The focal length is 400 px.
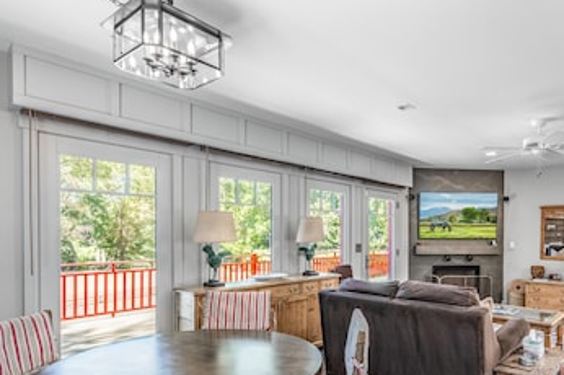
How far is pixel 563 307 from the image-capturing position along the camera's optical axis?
5436 millimetres

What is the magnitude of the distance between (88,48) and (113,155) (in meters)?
0.96

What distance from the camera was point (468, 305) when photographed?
2522 millimetres

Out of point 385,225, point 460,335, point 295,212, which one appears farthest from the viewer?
point 385,225

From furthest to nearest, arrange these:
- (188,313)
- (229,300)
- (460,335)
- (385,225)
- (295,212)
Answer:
(385,225)
(295,212)
(188,313)
(229,300)
(460,335)

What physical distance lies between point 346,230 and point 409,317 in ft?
10.4

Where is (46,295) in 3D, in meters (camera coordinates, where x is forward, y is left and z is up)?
(3.37, 1.73, -0.86)

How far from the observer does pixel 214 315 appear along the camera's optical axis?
2.96 meters

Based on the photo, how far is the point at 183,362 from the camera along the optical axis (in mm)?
2040

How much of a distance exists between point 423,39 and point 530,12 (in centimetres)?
64

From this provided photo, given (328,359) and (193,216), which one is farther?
(193,216)

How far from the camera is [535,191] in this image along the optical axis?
6.55 m

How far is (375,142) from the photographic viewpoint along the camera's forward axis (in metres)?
5.43

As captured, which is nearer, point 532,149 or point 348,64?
point 348,64

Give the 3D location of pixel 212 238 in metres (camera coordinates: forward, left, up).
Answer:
(3.99, 0.61, -0.52)

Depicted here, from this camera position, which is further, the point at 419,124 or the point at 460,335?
the point at 419,124

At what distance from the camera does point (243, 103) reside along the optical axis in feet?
13.6

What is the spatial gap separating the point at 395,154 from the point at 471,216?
217 cm

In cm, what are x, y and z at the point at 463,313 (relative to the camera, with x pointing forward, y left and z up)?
(245, -123, -85)

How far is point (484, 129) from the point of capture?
4494mm

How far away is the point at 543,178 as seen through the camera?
646 centimetres

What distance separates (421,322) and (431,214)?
15.5ft

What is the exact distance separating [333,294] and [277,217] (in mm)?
1786
